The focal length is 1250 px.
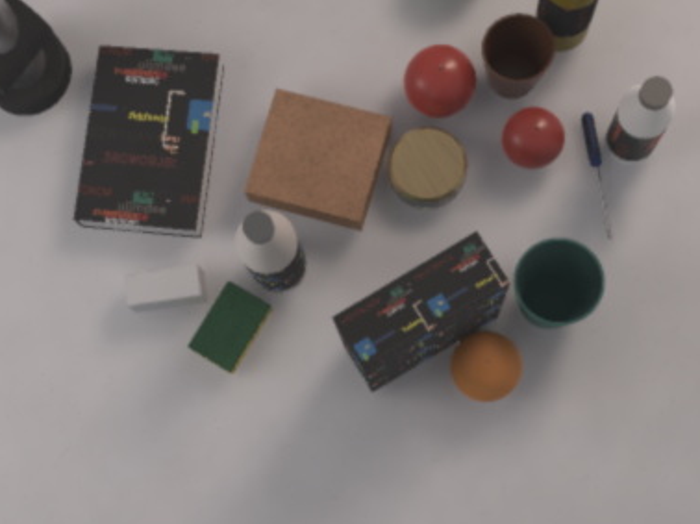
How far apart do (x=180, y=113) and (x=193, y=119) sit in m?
0.016

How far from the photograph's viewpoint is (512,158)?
135.1 centimetres

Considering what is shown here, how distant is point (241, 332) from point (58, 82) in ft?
1.169

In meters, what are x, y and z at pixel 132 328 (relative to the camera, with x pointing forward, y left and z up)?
(1.373, 0.241, -0.074)

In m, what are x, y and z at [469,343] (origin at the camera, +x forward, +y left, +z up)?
(1.290, -0.122, -0.084)

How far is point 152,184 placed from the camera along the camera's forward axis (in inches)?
53.94

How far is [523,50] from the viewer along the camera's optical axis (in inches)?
55.06

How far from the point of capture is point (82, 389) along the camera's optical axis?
53.59 inches

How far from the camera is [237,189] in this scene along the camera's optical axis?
139.9 centimetres

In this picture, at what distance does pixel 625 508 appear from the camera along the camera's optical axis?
4.278 feet

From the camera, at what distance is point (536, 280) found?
1.355 m

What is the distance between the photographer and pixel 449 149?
135.9 centimetres

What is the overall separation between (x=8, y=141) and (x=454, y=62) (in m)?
0.515

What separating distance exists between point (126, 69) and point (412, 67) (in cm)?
31.9

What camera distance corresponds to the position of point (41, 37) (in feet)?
4.382

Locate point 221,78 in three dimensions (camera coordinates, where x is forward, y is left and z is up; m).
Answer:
(1.427, 0.147, 0.208)
